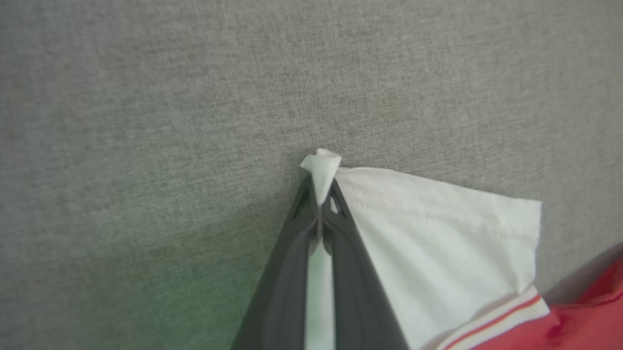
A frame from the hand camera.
farthest of point (429,300) and point (152,204): Point (429,300)
closest between point (534,162) and point (75,201): Point (75,201)
closer one (point (122,300), point (449,311)): Point (122,300)
point (391,169) z-depth: 9.7 centimeters
3D distance between point (75,201) and point (429,300): 14.5 centimeters
